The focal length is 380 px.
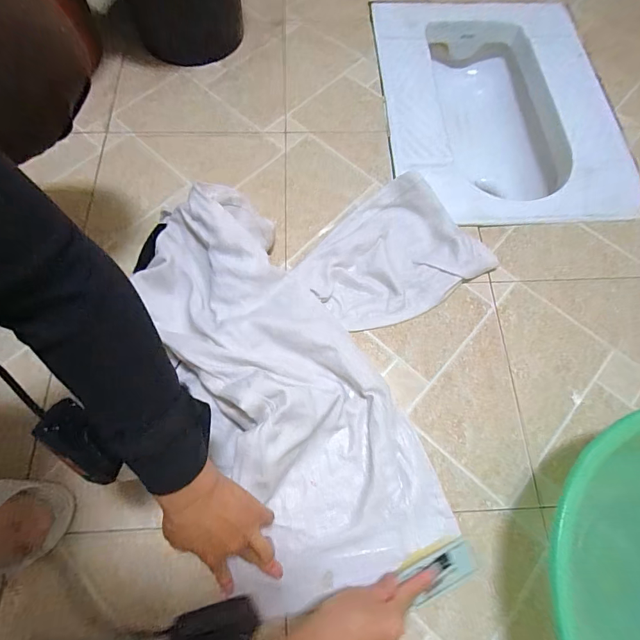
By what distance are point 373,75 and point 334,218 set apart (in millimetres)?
321

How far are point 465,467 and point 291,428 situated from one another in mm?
217

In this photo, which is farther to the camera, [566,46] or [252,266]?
[566,46]

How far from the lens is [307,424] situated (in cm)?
43.4

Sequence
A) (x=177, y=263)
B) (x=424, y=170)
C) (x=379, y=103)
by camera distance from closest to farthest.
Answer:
(x=177, y=263) < (x=424, y=170) < (x=379, y=103)

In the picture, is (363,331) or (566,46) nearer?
(363,331)

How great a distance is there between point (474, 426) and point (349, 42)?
2.385ft

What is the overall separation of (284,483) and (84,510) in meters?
0.22

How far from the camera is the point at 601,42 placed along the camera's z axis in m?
0.74

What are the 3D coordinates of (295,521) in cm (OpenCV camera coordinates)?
(-2.7, 22.8, 42.6)

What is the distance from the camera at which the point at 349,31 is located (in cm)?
76.5

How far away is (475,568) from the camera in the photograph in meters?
0.40

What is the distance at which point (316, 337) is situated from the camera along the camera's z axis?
0.48 m

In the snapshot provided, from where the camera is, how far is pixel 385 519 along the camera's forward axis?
1.384ft

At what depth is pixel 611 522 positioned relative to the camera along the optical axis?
41.5 cm

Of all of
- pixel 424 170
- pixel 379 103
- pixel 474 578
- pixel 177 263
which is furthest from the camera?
pixel 379 103

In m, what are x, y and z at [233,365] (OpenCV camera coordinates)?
(-0.102, 0.054, 0.446)

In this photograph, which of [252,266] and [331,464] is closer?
[331,464]

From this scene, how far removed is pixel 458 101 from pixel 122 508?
1.01 m

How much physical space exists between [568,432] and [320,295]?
36.1 cm

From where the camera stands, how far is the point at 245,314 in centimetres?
48.9

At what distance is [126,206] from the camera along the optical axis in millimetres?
586

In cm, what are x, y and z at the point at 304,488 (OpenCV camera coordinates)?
(-1.7, 19.6, 43.6)
